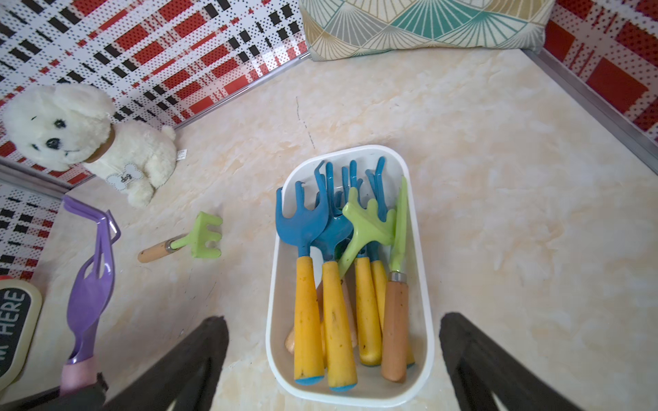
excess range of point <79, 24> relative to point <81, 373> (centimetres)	28.1
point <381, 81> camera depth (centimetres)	42.2
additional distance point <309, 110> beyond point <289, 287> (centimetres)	17.6
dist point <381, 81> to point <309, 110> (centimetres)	14.4
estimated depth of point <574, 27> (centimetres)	33.5
